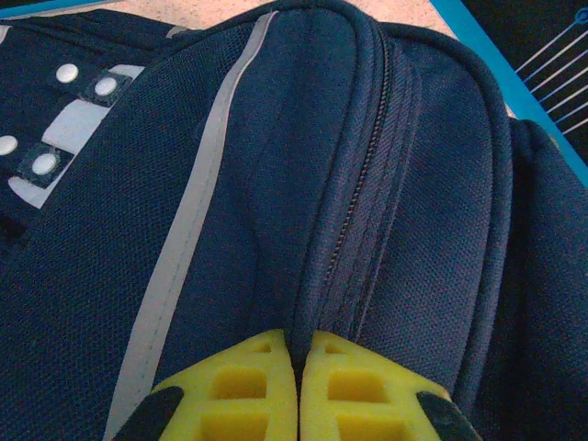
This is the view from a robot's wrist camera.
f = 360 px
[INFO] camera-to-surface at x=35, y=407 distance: 10 centimeters.
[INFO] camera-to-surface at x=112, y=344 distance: 10 centimeters.
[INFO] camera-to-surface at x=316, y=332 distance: 8 centimeters.
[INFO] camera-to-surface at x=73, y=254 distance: 12 centimeters.
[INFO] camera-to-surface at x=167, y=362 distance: 10 centimeters.
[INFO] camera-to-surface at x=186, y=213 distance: 11 centimeters.
